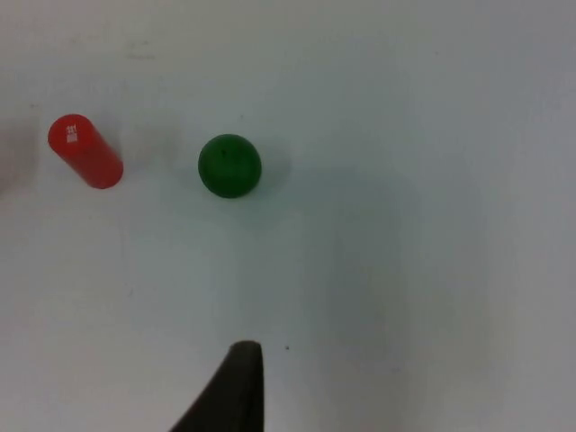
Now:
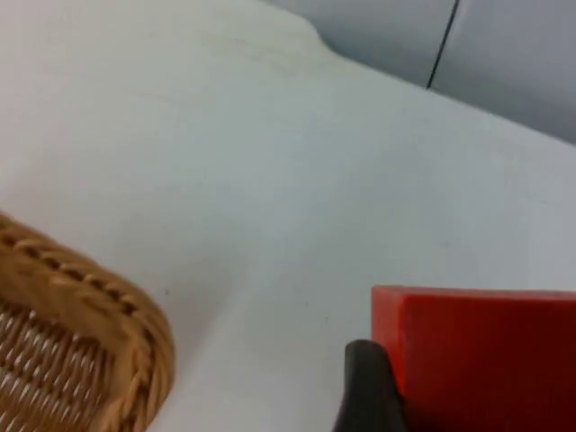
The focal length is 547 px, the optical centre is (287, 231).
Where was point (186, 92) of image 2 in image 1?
out of view
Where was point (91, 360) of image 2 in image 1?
out of view
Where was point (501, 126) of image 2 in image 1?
out of view
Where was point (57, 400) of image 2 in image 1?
out of view
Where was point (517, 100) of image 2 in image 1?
out of view
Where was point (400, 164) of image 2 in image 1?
out of view
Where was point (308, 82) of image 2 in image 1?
out of view
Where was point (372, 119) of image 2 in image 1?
out of view
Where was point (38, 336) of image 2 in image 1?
out of view
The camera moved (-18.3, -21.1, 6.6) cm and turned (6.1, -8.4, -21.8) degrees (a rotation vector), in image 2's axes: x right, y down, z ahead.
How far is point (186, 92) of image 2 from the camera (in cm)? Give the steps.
Same point in image 1: out of view, so can't triangulate
Estimated depth ~ 50.8 cm
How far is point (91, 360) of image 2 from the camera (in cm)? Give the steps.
Same point in image 1: out of view, so can't triangulate
Estimated depth ~ 38.1 cm
